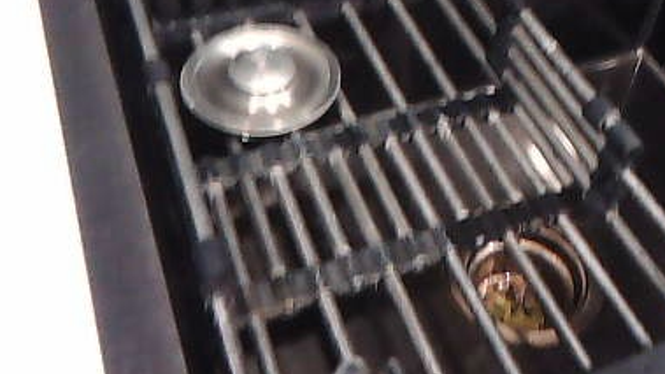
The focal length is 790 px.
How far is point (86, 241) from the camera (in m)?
0.289
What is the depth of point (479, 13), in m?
0.477
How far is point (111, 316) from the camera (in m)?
0.268
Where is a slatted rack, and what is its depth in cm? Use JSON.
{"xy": [381, 197], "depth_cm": 40.5}
